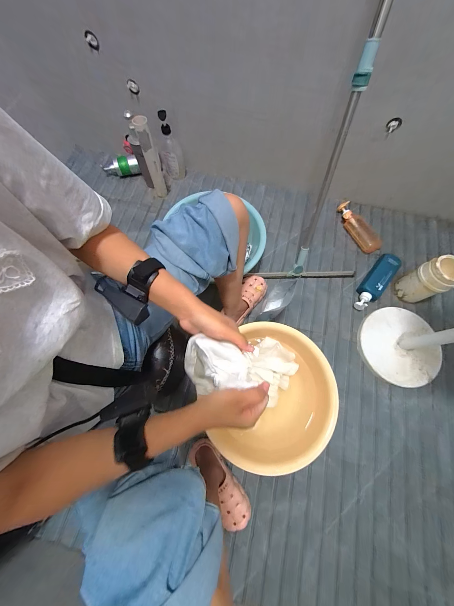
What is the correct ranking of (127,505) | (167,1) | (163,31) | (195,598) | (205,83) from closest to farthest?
(195,598)
(127,505)
(167,1)
(163,31)
(205,83)

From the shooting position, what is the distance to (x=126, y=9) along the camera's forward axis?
0.638m

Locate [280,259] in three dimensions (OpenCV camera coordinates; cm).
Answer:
(22.7, -18.6, 91.2)

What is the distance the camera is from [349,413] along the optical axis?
0.726 meters

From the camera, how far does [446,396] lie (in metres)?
0.732

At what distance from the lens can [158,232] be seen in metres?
0.448

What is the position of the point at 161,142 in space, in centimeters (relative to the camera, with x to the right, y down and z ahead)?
(-26.3, -64.2, 86.5)

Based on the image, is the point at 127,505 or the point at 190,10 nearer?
the point at 127,505

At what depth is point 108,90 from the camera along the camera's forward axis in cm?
82.0

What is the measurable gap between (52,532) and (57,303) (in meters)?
0.770

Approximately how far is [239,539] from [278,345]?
55.7cm

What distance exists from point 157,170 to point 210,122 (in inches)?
10.94

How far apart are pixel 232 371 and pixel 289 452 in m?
0.275

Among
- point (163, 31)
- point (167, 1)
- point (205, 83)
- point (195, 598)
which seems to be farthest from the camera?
point (205, 83)

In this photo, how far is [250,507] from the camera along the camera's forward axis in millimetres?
627

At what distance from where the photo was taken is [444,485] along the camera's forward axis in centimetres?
65.9

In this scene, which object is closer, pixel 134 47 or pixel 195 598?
pixel 195 598

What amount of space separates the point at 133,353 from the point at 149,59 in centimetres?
97.3

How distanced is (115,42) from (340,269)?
110.9cm

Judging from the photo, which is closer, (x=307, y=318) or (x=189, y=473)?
(x=189, y=473)

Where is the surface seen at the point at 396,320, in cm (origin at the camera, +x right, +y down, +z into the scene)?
(62.4, 6.6, 79.2)

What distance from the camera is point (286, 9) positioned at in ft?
2.417

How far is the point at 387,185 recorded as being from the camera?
35.97 inches
